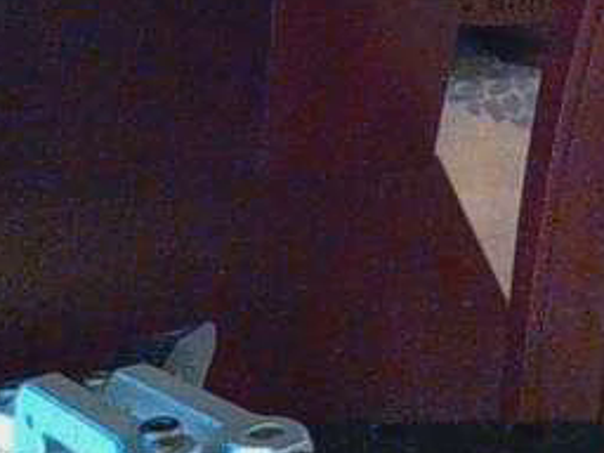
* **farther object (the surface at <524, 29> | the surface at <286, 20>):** the surface at <524, 29>
